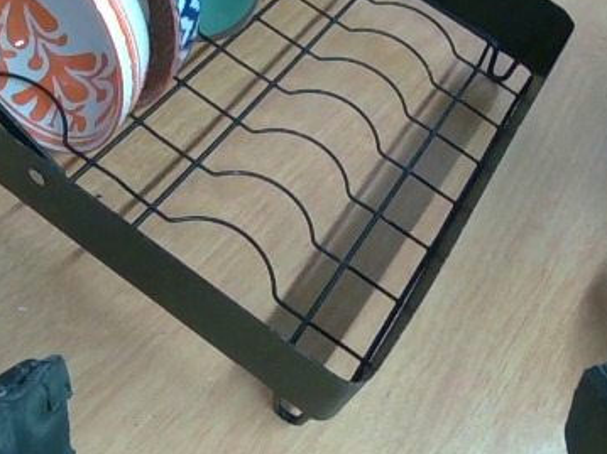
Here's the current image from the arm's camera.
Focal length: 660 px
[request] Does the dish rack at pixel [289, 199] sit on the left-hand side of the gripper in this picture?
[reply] yes
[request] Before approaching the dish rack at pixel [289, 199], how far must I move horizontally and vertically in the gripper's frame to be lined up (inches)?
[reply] left: 0.7 in; down: 4.0 in
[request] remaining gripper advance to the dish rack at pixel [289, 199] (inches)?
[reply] roughly 9.5 in
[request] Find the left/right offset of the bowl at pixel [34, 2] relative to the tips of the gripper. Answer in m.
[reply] left: 0.146 m
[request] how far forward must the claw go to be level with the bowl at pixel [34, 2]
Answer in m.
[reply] roughly 0.260 m
